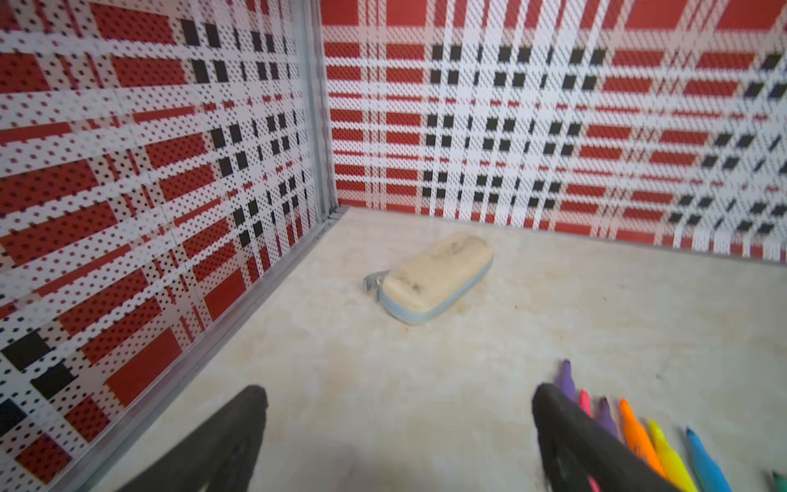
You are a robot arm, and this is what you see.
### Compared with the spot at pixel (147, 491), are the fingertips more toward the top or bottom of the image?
top

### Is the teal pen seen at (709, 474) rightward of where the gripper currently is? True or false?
true

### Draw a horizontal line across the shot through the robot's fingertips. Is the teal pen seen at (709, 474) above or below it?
below

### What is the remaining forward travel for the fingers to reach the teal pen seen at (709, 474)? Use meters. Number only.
0.046

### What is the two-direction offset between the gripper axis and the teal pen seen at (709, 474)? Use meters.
right by 0.227 / down by 0.144

